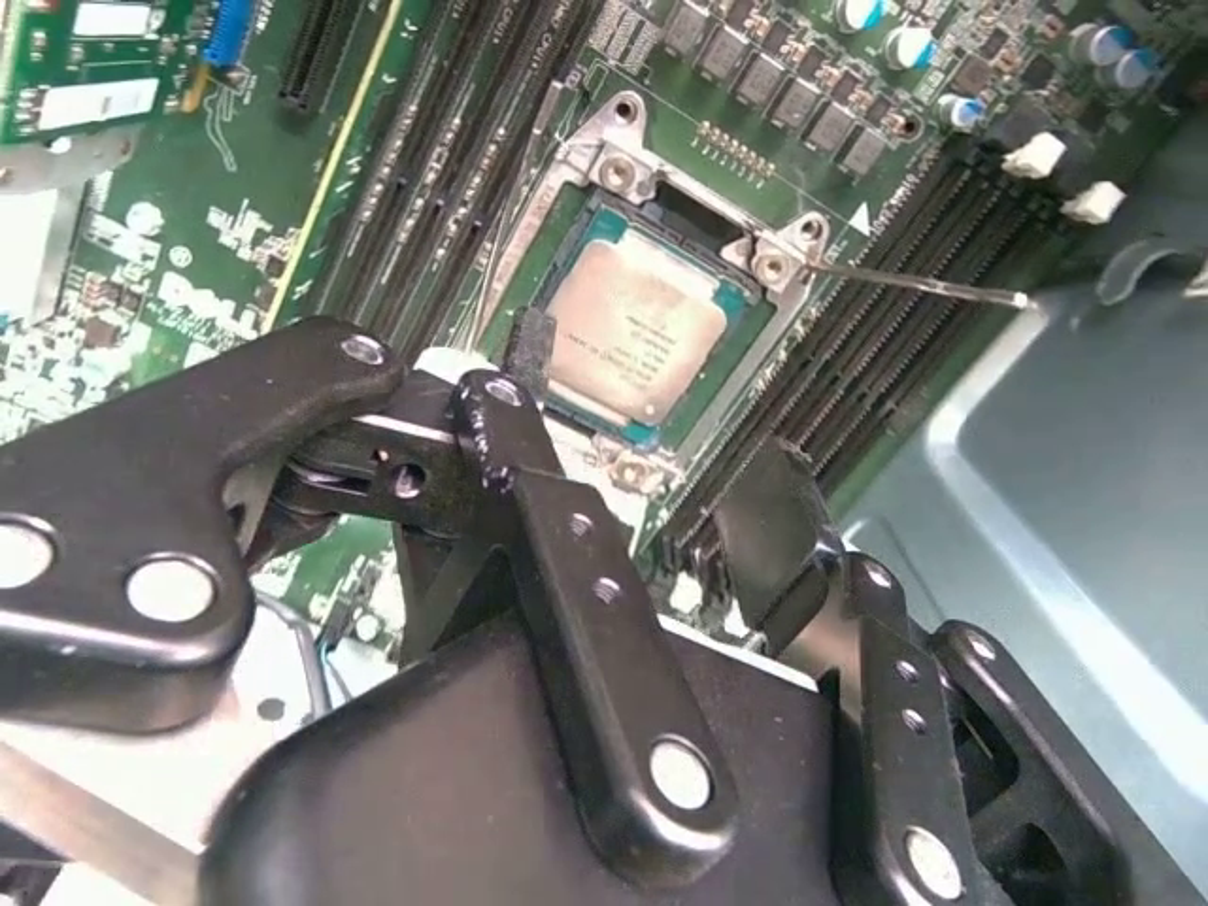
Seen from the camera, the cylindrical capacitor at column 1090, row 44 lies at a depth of 17.0 cm.
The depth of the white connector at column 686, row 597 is 23.1 cm.
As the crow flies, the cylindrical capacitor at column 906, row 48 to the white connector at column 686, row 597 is 15.7 cm.
